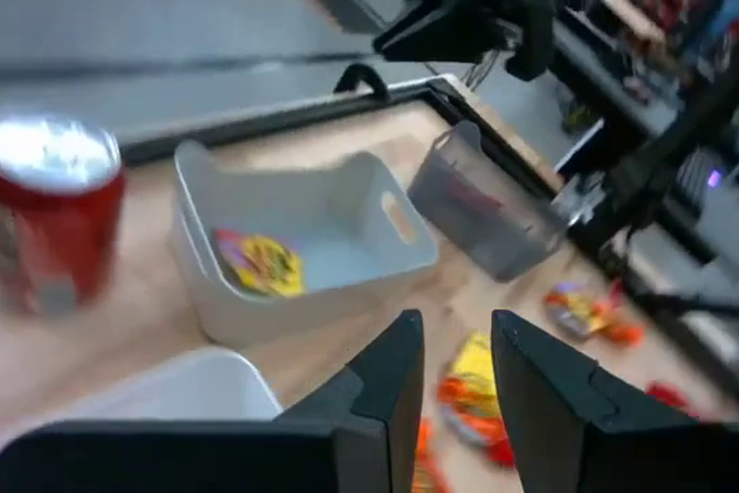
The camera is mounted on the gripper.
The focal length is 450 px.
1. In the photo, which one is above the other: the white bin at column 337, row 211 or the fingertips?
The white bin at column 337, row 211.
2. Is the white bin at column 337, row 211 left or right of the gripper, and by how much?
Left 9.7 centimetres.
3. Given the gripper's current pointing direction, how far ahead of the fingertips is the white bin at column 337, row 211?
35.7 centimetres.
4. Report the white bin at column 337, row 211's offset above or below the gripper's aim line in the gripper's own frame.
Down 6.6 centimetres.
